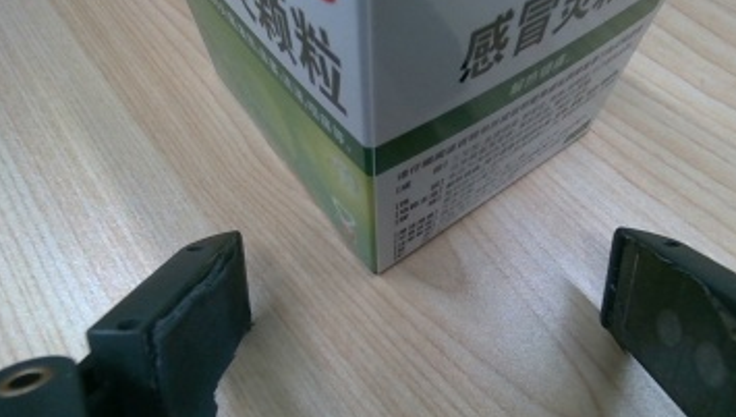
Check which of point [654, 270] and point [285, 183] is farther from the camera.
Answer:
point [285, 183]
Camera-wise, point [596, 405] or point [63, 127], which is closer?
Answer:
point [596, 405]
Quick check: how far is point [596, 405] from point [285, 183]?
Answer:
roughly 89 millimeters
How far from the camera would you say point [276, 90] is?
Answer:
roughly 79 millimeters
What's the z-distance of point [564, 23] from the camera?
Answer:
roughly 64 millimeters
